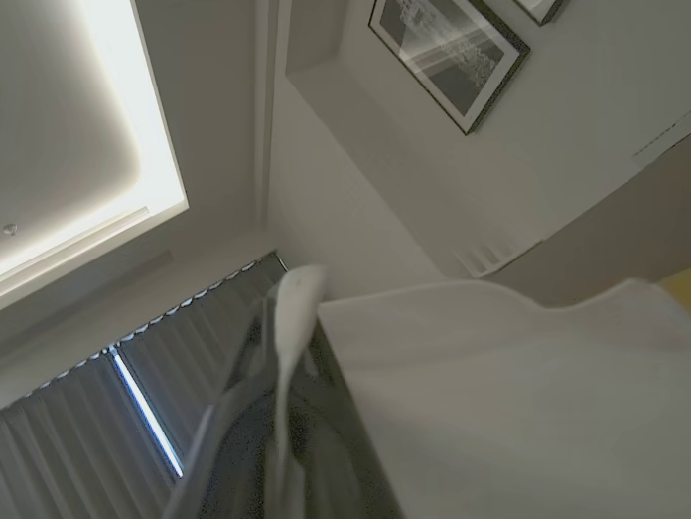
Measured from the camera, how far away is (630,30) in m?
1.253

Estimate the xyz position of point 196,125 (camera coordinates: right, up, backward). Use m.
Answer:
(-0.772, 0.695, -2.446)

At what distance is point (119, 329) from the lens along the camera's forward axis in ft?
11.146

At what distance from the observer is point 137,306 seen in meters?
3.480

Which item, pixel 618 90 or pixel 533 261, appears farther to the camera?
pixel 533 261

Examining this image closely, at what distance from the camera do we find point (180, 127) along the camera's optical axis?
2.379m

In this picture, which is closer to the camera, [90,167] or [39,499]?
[90,167]

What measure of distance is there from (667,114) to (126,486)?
3475mm

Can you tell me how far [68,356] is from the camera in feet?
10.690

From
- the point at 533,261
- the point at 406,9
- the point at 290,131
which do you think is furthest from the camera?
the point at 290,131

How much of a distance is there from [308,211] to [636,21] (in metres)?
1.875

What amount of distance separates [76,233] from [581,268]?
2651 mm

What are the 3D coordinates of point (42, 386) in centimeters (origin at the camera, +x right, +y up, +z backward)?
(-216.0, -90.6, -315.9)

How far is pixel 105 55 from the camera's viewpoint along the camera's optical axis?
1.922 m

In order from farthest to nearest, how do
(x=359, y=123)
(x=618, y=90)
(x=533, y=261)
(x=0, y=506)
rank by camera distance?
1. (x=0, y=506)
2. (x=359, y=123)
3. (x=533, y=261)
4. (x=618, y=90)

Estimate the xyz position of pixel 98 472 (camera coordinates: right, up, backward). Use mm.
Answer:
(-1690, -1472, -3074)

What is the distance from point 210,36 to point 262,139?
0.776 m

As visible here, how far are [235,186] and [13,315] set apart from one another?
1.651 metres

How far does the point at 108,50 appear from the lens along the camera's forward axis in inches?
75.20

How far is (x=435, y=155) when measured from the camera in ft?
6.863

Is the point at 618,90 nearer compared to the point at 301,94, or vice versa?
the point at 618,90

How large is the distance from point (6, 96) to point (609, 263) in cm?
217.5

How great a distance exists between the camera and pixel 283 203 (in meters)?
3.148
